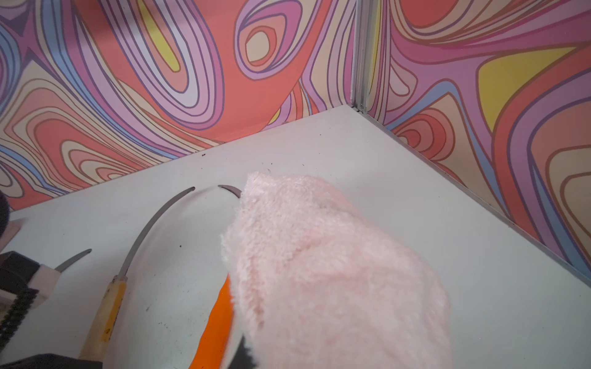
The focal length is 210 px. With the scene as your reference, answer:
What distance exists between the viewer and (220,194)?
1.407ft

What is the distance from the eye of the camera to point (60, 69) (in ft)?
1.356

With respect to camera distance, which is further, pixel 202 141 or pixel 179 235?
pixel 202 141

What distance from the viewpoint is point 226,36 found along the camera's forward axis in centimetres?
46.1

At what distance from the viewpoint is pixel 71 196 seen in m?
0.507

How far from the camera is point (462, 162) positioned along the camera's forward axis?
1.260 ft

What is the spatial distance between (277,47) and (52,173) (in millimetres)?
627

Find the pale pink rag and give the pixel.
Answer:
(319, 271)

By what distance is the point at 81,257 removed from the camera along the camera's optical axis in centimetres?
37.2

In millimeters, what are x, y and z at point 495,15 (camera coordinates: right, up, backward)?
(275, 205, -270)

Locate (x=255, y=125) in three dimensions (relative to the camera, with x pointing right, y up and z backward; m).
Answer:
(-0.084, 0.157, -0.593)

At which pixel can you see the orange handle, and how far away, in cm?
[217, 326], 24.9 cm

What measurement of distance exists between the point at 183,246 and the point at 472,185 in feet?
1.730

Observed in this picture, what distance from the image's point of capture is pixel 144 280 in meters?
0.320

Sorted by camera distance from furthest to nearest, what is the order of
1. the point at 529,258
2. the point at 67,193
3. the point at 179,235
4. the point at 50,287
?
the point at 67,193 → the point at 179,235 → the point at 529,258 → the point at 50,287

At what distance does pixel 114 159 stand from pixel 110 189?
0.080 meters

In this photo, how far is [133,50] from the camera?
429 mm

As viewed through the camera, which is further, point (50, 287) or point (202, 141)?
point (202, 141)

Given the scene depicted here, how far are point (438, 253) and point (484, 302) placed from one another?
61 mm
